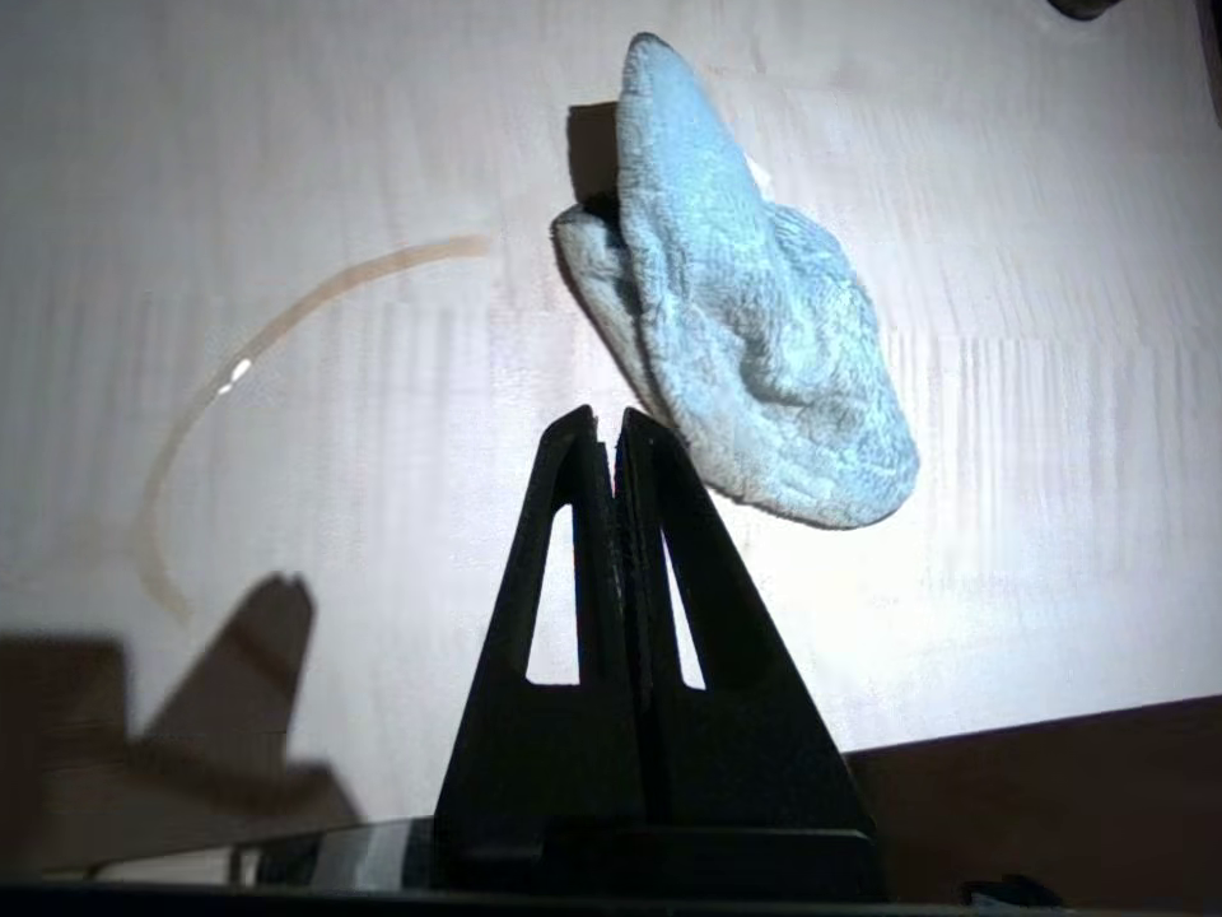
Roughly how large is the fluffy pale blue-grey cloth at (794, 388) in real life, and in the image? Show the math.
Real span ≈ 19.4 cm
Edges: (619, 170), (892, 511)
Span in pixels = √((892 − 619)² + (511 − 170)²) = 437 px
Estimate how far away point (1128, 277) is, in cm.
48.5
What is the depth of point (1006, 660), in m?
0.415
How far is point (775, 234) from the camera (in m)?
0.349
